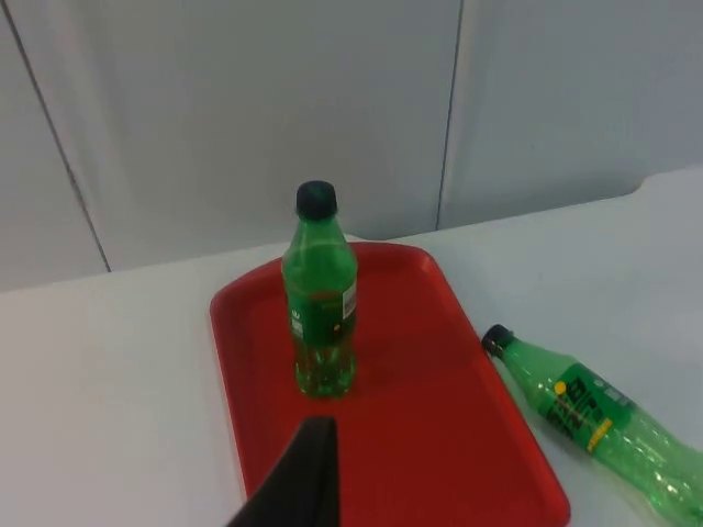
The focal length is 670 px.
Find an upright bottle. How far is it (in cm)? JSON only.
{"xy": [321, 296], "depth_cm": 52.5}
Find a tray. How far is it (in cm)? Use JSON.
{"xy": [439, 439], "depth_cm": 61.3}
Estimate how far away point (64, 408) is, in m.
0.636
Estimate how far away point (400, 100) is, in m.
0.701
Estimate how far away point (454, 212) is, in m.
0.845
